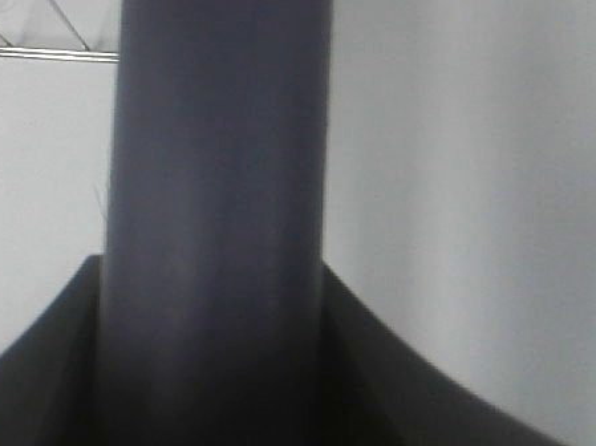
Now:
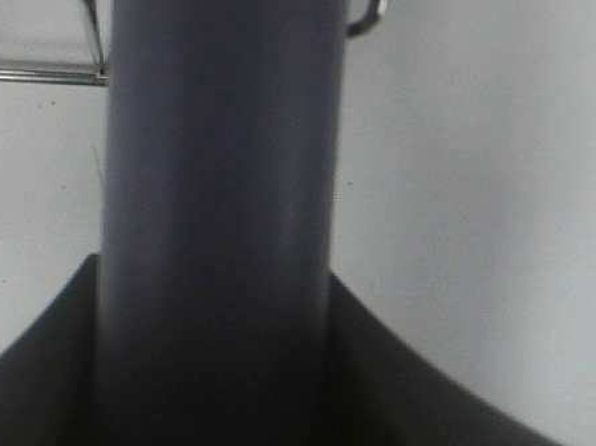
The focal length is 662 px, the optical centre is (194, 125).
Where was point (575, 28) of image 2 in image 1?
[480, 32]
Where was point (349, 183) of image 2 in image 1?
[328, 132]
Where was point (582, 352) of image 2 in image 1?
[502, 252]
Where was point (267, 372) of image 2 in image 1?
moved
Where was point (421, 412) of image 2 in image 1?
on the gripper
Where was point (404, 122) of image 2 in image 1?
[363, 94]
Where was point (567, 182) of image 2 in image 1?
[482, 133]
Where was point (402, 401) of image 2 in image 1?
on the gripper
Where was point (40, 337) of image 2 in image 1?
on the gripper
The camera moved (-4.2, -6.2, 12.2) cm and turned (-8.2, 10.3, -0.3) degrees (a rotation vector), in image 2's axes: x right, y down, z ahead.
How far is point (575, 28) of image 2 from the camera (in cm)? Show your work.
In image 1: (480, 32)
Lens distortion: small
Without the rotation = (480, 32) rotated by (8.2, -10.3, 0.3) degrees = (354, -58)
Disparity in x = 354 - 575 = -221 px
Pixels from centre = 354 - 194 = 160 px
Depth = (focal length × move right - pixels from centre × move ahead) / disparity = (662 × (-4.2) - 160 × 12.2) / (-221) = (-2780.4 - 1952) / (-221) = -4732.4 / (-221) = 21.4 cm
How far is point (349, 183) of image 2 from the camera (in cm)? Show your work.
In image 1: (328, 132)
Lens distortion: small
Without the rotation = (328, 132) rotated by (8.2, -10.3, 0.3) degrees = (208, 38)
Disparity in y = 38 - 183 = -145 px
Pixels from centre = 38 - 125 = -87 px
Depth = (focal length × move down - pixels from centre × move ahead) / disparity = (662 × (-6.2) - (-87) × 12.2) / (-145) = (-4104.4 - (-1061.4)) / (-145) = -3043 / (-145) = 21.0 cm
